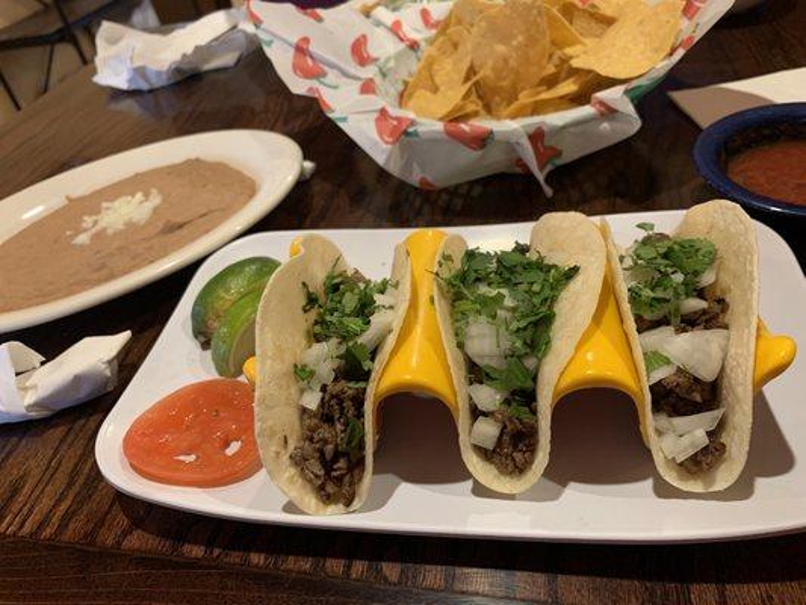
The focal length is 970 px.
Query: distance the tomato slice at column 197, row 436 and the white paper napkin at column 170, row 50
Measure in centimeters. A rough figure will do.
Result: It's about 48 centimeters.
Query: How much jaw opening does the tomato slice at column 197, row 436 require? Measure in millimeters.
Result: My estimate is 53 millimeters.
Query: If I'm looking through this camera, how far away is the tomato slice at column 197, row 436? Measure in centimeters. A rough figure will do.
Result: Close to 39 centimeters.
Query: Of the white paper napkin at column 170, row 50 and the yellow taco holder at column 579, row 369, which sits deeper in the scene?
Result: The white paper napkin lies farther out.
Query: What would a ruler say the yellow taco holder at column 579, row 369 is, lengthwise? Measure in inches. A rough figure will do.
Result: I'd guess 8 inches.
